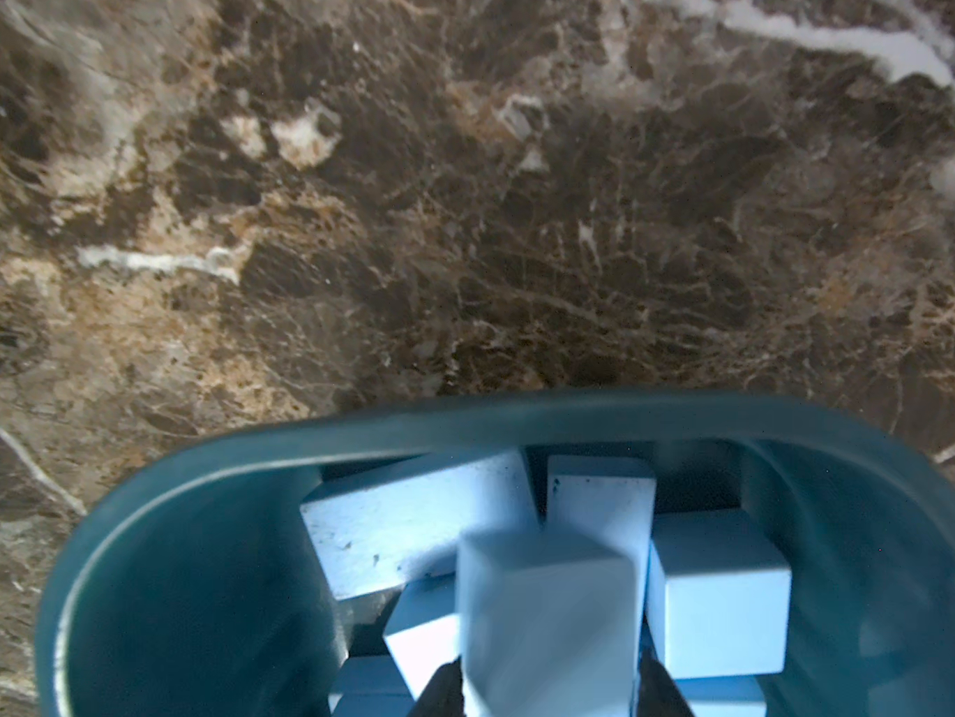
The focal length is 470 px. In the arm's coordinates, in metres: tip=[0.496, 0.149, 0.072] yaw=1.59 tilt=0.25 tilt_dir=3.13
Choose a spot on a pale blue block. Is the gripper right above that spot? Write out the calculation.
Pale blue block: at (388, 520)
Going straight down, the gripper lands at: (544, 649)
Gap right in the picture ≈ -0.042 m
Gap up in the picture ≈ 0.018 m
Picture right, in the arm's axes = (cos(yaw), sin(yaw)) = (cos(1.59), sin(1.59)) = (-0.019, 1.000)
Picture up, in the arm's axes = (-sin(yaw), cos(yaw)) = (-1.000, -0.019)
Move = gap right × picture right + gap up × picture up = -0.042 × (-0.019, 1.000) + 0.018 × (-1.000, -0.019) = (-0.017, -0.042) m
Target = tip + move = (0.496, 0.149) + (-0.017, -0.042) = (0.479, 0.107) m
Length of the move = √((-0.017)² + (-0.042)²) = 0.045 m
Lined up (within 0.02 m)? 0.045 ≥ 0.02, so no
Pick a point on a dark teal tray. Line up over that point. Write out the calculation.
Dark teal tray: at (192, 622)
Going straight down, the gripper lands at: (544, 649)
Gap right in the picture ≈ -0.076 m
Gap up in the picture ≈ 0.007 m
Picture right, in the arm's axes = (cos(yaw), sin(yaw)) = (cos(1.59), sin(1.59)) = (-0.019, 1.000)
Picture up, in the arm's axes = (-sin(yaw), cos(yaw)) = (-1.000, -0.019)
Move = gap right × picture right + gap up × picture up = -0.076 × (-0.019, 1.000) + 0.007 × (-1.000, -0.019) = (-0.006, -0.076) m
Target = tip + move = (0.496, 0.149) + (-0.006, -0.076) = (0.490, 0.073) m
Length of the move = √((-0.006)² + (-0.076)²) = 0.076 m
Lined up already (within 0.02 m)? 0.076 ≥ 0.02, so no
